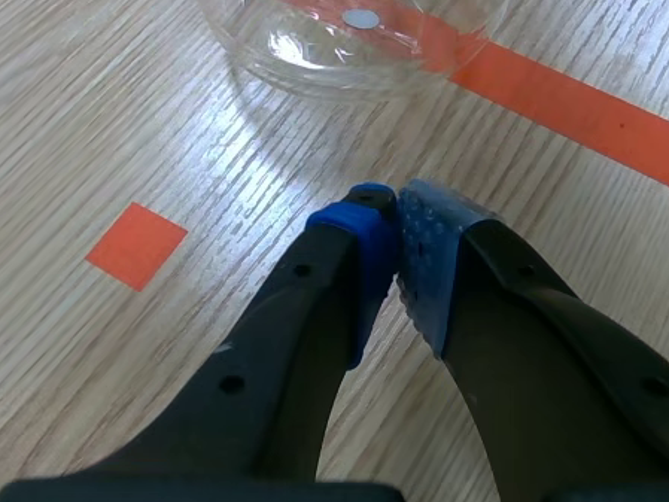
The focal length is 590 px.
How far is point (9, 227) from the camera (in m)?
0.163
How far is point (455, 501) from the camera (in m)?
0.123
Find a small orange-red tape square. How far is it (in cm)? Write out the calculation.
Location: (142, 239)
Endpoints: (113, 275), (159, 216)
Size in the image = sqrt((159 - 113)^2 + (275 - 216)^2) = 75 px
Real size: about 1.9 cm
Distance = focal length * real size / size in the image = 590 * 1.9 / 75 = 14.9 cm
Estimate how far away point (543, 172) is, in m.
0.158
